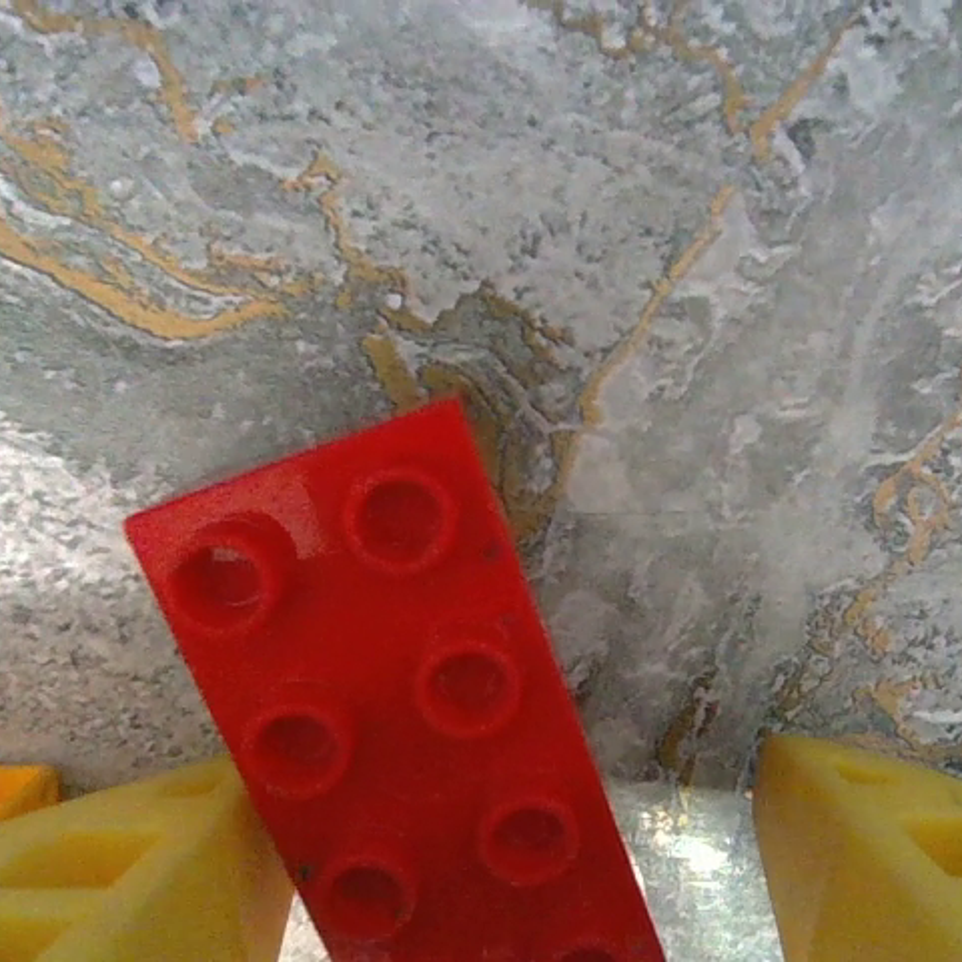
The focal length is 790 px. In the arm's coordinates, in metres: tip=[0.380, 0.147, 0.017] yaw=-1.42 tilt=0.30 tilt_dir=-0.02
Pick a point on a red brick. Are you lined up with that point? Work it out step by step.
Red brick: pixel (397, 684)
Where the gripper would land: (530, 778)
Gap right in the image: about -0.013 m
Gap up in the image: about 0.020 m
Image right, in the arm's axes = (cos(yaw), sin(yaw)) = (cos(-1.42), sin(-1.42)) = (0.150, -0.989)
Image up, in the arm's axes = (-sin(yaw), cos(yaw)) = (0.989, 0.150)
Move = gap right * image right + gap up * image up = -0.013 * (0.150, -0.989) + 0.020 * (0.989, 0.150) = (0.018, 0.016) m
New position = tip + move = (0.380, 0.147) + (0.018, 0.016) = (0.398, 0.163) m
Length of the move = sqrt(0.018^2 + 0.016^2) = 0.024 m
Lined up (within 0.02 m)? 0.024 >= 0.02, so no
